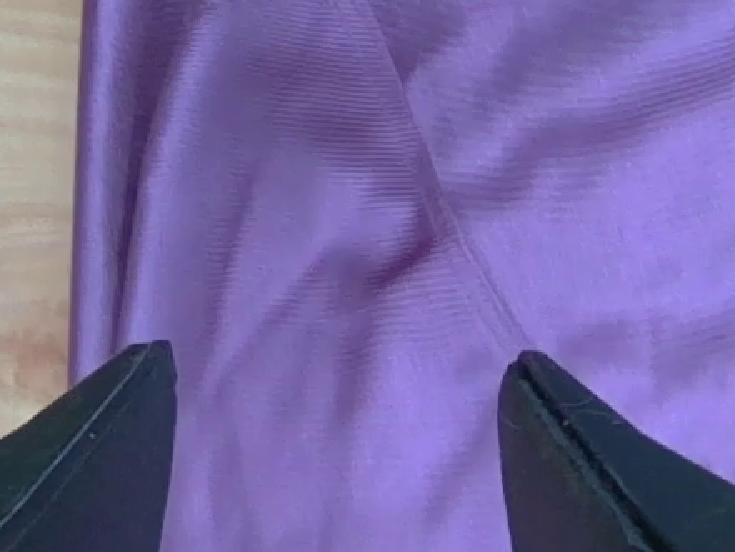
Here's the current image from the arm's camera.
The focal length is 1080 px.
Operator: Determine the distance from pixel <492, 414> to the flat napkin @ <585, 77>. (Unit: inches)
Robot: 3.4
Operator: What's the as-the-crow-flies distance from pixel <429, 127> to pixel <74, 192>? (Unit: inches)
Robot: 3.3
Operator: Need depth of the flat napkin @ <585, 77> from the camera. (Unit: inches)
Robot: 10.3
Operator: Checking: how far is pixel <212, 409> from pixel <489, 376>? (Unit: inches)
Robot: 2.7
Operator: Depth to pixel <212, 409>, please. (Unit: inches)
Robot: 10.1
Operator: What's the spatial distance between pixel <535, 296> and pixel <690, 180>? (Unit: inches)
Robot: 2.0
Operator: Checking: how far is pixel <690, 180> from my camera right now? (Unit: inches)
Robot: 10.8
Operator: Where along the depth axis is pixel <429, 127>, counting from the camera? (Unit: inches)
Robot: 10.0
